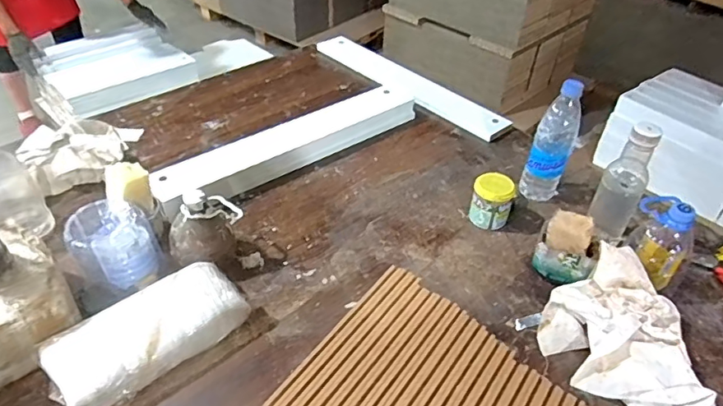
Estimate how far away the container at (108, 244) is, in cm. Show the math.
Endpoints: (93, 201), (134, 291)
True size ≈ 14.0 cm
Size in the image = √((134 - 93)² + (291 - 201)²) = 99 px
Focal length ≈ 520 px
Distance from the camera = focal length × true size / size in the image = 520 × 14.0 / 99 = 73.5 cm
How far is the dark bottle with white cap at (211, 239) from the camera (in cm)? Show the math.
Endpoints: (186, 191), (237, 278)
True size ≈ 14.8 cm
Size in the image = √((237 - 186)² + (278 - 191)²) = 101 px
Distance from the camera = focal length × true size / size in the image = 520 × 14.8 / 101 = 76.2 cm
